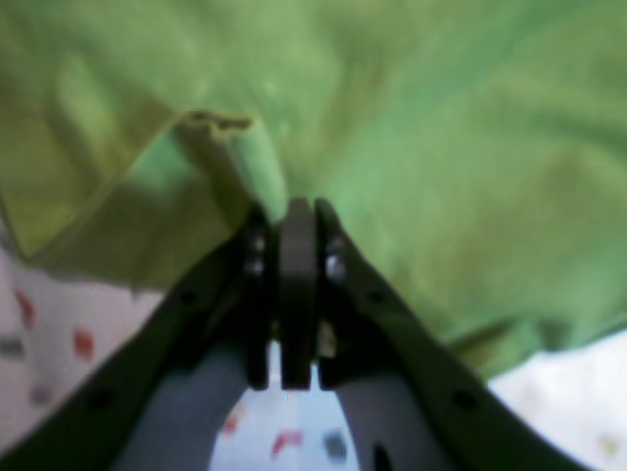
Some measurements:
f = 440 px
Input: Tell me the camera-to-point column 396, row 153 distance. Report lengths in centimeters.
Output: 13.7 cm.
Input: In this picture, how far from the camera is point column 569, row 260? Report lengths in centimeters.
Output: 12.9 cm.
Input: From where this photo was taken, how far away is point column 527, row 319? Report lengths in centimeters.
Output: 12.8 cm.
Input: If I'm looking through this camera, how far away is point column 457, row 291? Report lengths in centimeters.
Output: 12.7 cm.
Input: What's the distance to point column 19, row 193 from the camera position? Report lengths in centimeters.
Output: 14.0 cm.
